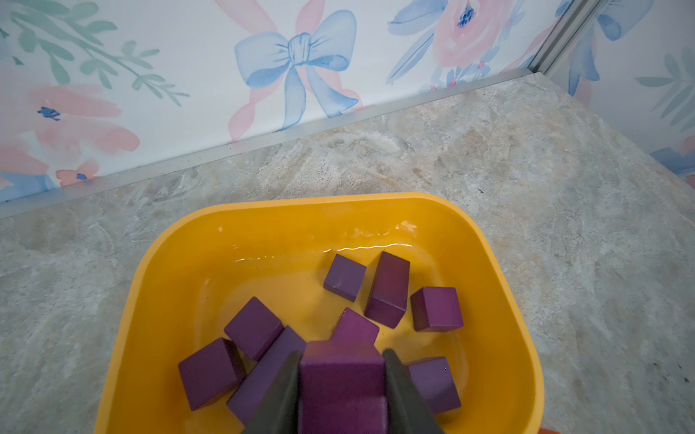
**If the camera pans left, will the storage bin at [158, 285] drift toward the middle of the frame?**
yes

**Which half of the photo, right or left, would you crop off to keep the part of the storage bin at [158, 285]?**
right

